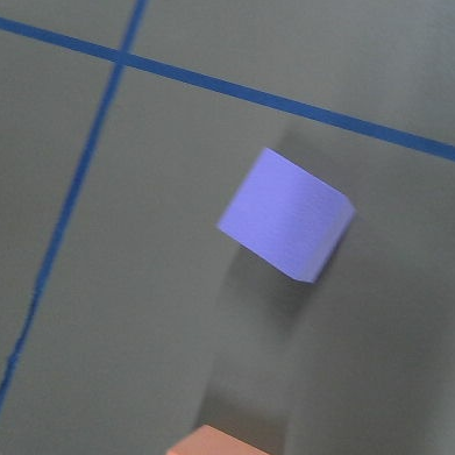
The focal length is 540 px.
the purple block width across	7.6 cm.
